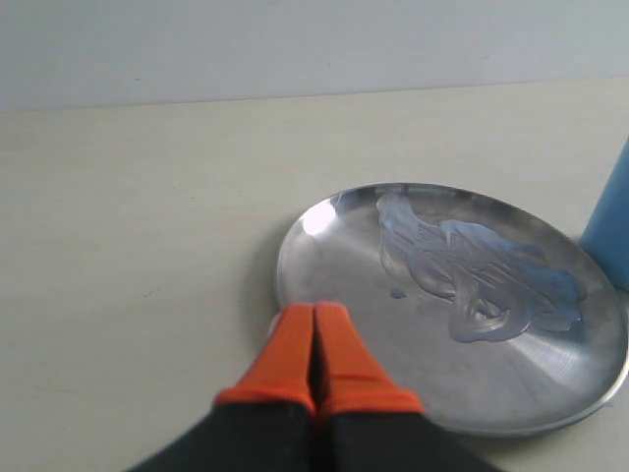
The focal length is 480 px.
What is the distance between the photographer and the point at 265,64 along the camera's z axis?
0.65 meters

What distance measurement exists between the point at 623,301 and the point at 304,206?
0.27 metres

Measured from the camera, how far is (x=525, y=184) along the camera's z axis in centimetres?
51.0

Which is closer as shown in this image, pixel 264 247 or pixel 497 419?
pixel 497 419

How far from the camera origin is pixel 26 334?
0.32 metres

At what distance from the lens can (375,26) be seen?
65.4 centimetres

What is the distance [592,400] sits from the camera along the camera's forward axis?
0.29m

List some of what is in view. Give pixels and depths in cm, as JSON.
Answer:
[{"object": "plate", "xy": [339, 260], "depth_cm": 39.5}]

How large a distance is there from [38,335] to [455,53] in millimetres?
631

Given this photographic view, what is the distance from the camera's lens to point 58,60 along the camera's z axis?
1.896 feet

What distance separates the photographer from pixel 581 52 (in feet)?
2.51

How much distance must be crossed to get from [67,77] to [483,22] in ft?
1.83

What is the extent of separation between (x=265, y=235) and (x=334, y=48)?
34.6 cm

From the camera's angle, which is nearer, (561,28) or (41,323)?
(41,323)

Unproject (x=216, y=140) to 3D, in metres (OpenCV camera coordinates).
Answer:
(-0.113, -0.086, 0.566)

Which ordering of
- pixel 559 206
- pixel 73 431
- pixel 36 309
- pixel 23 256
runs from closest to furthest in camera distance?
pixel 73 431, pixel 36 309, pixel 23 256, pixel 559 206

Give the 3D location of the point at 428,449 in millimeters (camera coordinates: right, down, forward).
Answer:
(15, 31, 64)

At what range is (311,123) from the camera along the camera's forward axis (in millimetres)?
614
